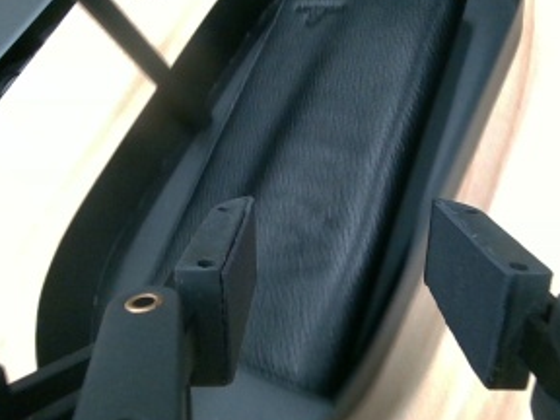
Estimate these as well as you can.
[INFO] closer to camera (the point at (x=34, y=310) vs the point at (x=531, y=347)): The point at (x=531, y=347).
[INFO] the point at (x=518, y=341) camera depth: 7.2 cm.
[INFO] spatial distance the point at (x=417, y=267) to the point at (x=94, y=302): 15.0 cm.
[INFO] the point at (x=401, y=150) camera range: 16.4 cm.
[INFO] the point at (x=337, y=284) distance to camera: 14.9 cm.
